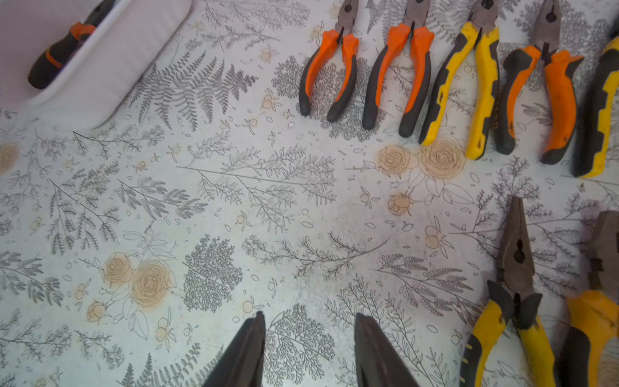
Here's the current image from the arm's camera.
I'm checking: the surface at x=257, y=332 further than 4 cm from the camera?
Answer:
Yep.
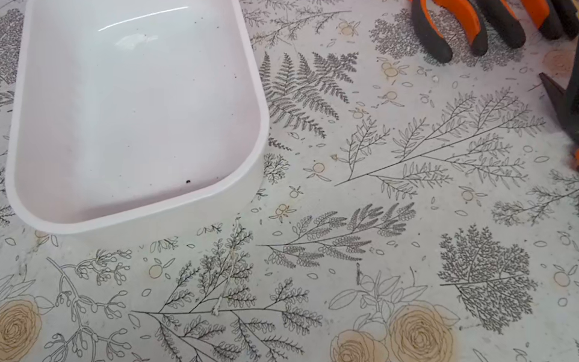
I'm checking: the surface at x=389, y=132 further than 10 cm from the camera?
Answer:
Yep.
